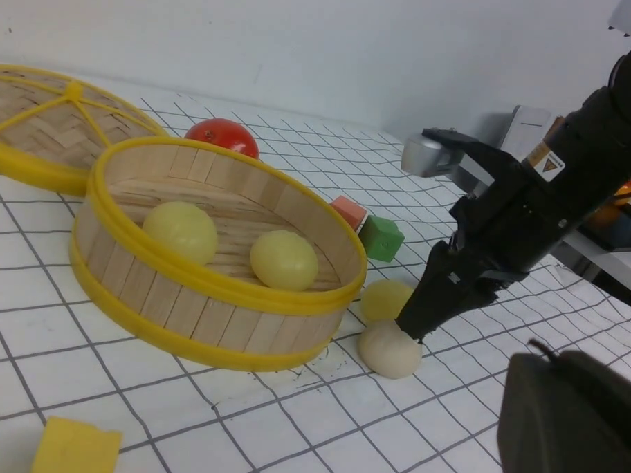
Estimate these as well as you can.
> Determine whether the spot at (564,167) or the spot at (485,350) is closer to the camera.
spot at (564,167)
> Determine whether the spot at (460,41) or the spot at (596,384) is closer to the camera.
spot at (596,384)
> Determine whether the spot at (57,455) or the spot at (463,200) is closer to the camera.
spot at (57,455)
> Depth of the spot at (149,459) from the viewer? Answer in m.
0.33
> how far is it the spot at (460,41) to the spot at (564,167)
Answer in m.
0.88
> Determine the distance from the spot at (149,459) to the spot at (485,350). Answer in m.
0.37
